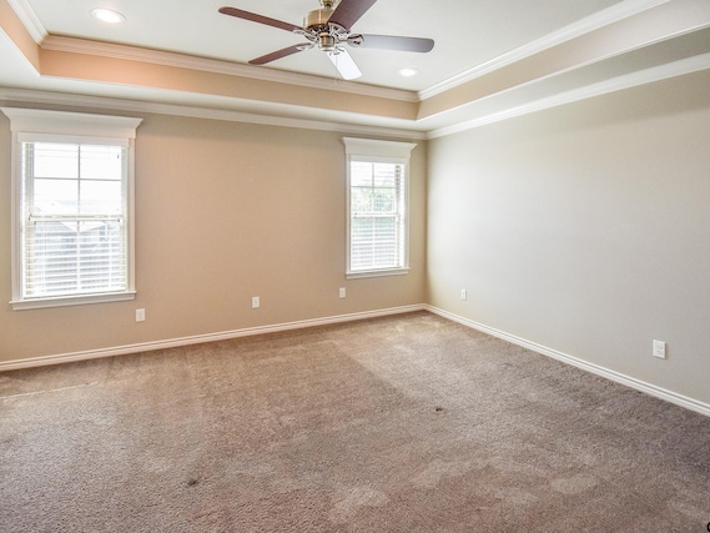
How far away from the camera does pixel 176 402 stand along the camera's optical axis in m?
3.12

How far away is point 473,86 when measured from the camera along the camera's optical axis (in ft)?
12.9

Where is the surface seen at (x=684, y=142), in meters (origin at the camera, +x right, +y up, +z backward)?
(2.29, 0.86, -2.82)

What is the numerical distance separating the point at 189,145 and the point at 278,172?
0.95 meters

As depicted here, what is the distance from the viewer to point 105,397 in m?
3.23

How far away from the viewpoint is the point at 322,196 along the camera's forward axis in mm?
4997

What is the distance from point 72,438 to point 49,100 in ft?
9.57

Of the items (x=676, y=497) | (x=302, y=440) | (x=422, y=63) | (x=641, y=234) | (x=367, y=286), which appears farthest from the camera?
(x=367, y=286)

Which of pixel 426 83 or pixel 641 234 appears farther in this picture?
pixel 426 83

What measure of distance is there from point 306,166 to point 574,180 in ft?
9.27

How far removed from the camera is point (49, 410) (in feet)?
9.96

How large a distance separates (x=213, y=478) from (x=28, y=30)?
323 cm

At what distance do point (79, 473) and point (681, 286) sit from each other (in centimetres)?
395

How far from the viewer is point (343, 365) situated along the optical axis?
3810 millimetres

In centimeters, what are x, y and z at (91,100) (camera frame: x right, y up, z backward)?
(-239, 151, -389)

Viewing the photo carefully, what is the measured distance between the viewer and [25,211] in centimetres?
374

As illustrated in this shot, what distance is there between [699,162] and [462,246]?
2.58 metres

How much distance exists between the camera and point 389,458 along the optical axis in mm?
2348

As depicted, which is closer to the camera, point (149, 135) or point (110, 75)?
point (110, 75)

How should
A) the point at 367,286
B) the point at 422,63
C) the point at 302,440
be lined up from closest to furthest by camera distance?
the point at 302,440 → the point at 422,63 → the point at 367,286

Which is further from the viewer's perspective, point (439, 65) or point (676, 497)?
point (439, 65)

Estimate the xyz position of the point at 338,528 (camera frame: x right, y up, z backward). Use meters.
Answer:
(-0.07, -1.14, -1.83)

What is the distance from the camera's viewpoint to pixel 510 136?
429 centimetres
